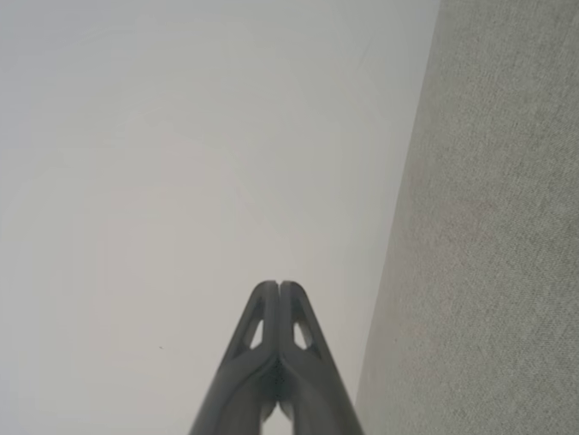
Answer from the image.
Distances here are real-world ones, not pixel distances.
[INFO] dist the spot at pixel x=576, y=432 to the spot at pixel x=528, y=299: 58 millimetres
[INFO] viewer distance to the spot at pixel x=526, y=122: 201 millimetres
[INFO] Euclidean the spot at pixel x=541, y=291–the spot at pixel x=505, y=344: 43 millimetres
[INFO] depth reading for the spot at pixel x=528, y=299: 202 millimetres
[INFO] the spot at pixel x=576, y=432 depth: 172 millimetres
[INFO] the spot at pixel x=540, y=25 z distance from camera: 190 millimetres
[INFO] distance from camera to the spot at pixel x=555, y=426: 185 millimetres
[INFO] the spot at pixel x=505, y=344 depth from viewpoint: 220 millimetres
